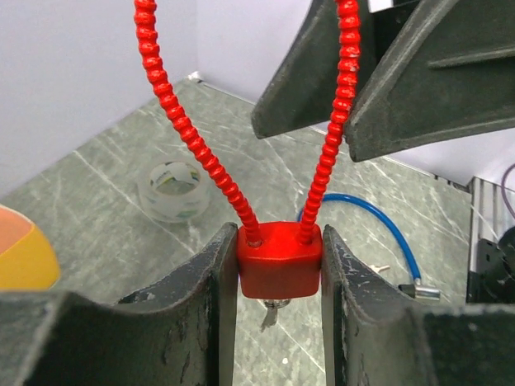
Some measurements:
will need to grip the tape roll, how wide is it -> 10.5 centimetres
What's the depth to the tape roll? -> 61.4 centimetres
